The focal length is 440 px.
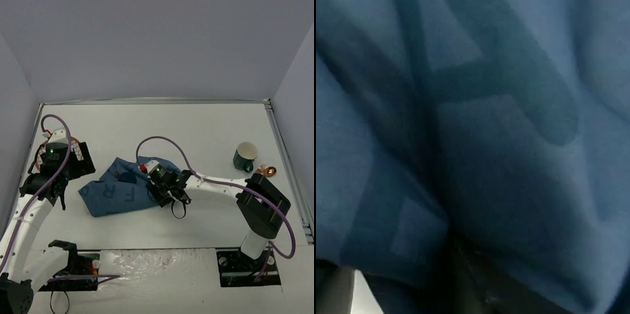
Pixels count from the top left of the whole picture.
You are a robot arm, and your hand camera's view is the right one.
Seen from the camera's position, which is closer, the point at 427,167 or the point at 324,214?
the point at 324,214

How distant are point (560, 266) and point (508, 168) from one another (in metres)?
0.03

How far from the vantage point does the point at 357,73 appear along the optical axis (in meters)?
0.12

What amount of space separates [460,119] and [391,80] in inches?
0.88

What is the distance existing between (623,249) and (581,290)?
0.02 meters

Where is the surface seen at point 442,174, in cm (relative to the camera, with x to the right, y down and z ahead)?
(-0.9, 0.5, 12.7)

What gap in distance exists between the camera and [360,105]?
4.76 inches

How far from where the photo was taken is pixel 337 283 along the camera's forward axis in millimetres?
109

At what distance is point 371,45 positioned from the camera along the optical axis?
118mm

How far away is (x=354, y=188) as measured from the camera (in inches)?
4.27

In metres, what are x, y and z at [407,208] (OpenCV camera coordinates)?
(-0.018, 0.014, 0.118)

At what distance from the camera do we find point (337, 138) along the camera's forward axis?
4.15 inches

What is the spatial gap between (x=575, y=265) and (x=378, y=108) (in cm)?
6.9

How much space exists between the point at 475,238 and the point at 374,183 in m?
0.04

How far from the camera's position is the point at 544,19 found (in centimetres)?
11.2

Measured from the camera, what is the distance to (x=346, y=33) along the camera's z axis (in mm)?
115

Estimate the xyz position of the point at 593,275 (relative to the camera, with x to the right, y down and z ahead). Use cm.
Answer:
(3.2, 3.2, 12.5)

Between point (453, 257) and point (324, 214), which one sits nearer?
point (324, 214)

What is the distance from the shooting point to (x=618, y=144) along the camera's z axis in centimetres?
13.2

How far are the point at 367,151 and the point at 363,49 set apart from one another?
28 millimetres
